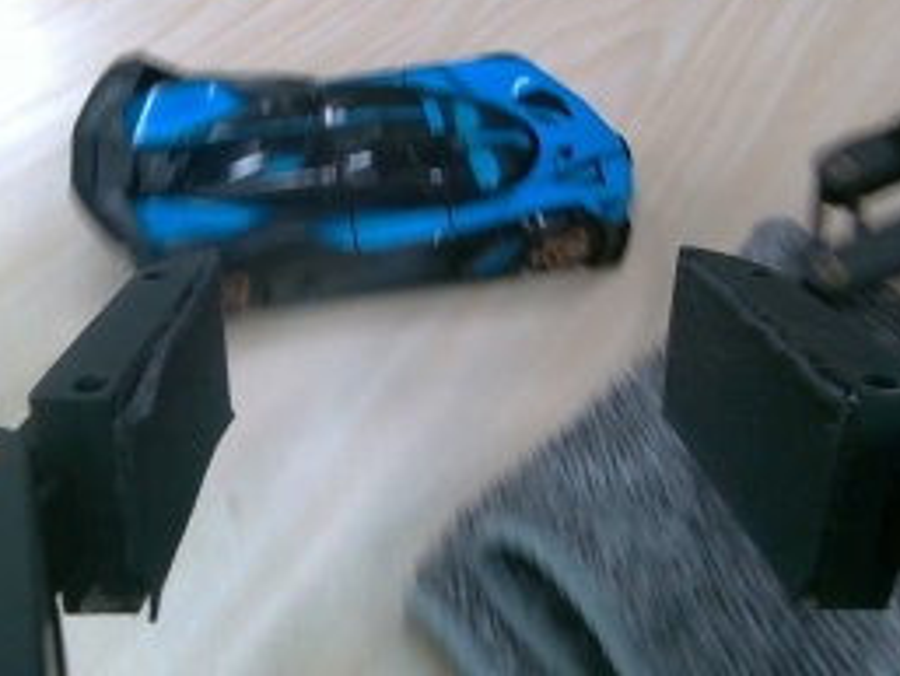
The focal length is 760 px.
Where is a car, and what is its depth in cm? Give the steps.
Location: (362, 180)
Edges: (75, 184), (632, 179)
Apparent span = √((632 - 75)² + (184 - 179)²) = 557 px
True span ≈ 14.6 cm
Depth = focal length · true span / apparent span = 760 · 14.6 / 557 = 19.9 cm
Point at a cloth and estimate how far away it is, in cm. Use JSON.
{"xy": [611, 572], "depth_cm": 15.9}
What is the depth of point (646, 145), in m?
0.248
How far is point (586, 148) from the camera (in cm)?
21.5
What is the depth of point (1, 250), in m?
0.205
